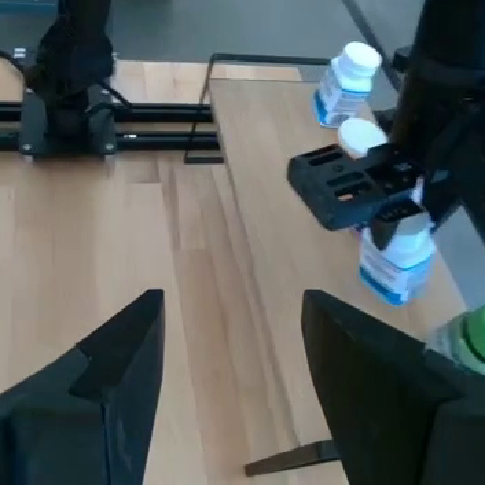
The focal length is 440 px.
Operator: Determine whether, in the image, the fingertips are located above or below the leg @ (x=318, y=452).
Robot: Above
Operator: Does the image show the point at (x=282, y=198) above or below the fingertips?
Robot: Above
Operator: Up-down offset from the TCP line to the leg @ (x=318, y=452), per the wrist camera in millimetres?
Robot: Down by 183 mm
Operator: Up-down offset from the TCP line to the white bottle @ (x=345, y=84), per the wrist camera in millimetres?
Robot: Up by 40 mm
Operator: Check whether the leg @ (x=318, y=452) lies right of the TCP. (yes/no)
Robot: Yes
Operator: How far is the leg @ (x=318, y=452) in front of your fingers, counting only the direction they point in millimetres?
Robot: 127 mm
